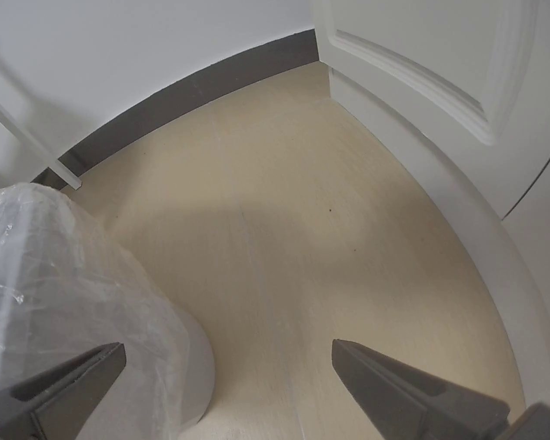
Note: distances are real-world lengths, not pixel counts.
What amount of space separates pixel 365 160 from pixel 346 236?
0.142 metres

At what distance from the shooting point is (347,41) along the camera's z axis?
29.3 cm

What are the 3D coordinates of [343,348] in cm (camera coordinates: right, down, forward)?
(3.1, 5.3, 8.7)

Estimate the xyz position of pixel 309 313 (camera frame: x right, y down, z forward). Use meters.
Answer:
(0.043, 0.107, 0.252)

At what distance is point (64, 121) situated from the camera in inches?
16.63

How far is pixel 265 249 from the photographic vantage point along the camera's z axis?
12.08 inches

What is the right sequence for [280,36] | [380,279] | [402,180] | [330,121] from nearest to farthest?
[380,279], [402,180], [330,121], [280,36]

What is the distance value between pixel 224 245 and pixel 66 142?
61.1cm

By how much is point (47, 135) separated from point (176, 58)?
437 mm

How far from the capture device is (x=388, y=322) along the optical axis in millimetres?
231

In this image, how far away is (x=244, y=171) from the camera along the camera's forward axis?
396 millimetres

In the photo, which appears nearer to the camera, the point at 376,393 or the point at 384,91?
the point at 376,393

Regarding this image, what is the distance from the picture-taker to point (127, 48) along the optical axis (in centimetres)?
38.3

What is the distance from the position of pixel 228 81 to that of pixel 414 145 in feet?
1.599

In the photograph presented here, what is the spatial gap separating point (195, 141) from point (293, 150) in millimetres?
238

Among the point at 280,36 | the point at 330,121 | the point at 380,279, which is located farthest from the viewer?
the point at 280,36

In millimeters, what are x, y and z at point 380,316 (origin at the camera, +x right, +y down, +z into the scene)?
(123, 105, 237)

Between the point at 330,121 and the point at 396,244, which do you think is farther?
the point at 330,121

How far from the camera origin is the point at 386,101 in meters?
0.287

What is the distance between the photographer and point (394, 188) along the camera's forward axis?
1.058ft

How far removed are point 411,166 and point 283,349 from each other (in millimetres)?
306

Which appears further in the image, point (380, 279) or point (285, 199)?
point (285, 199)

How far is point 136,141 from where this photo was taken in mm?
564
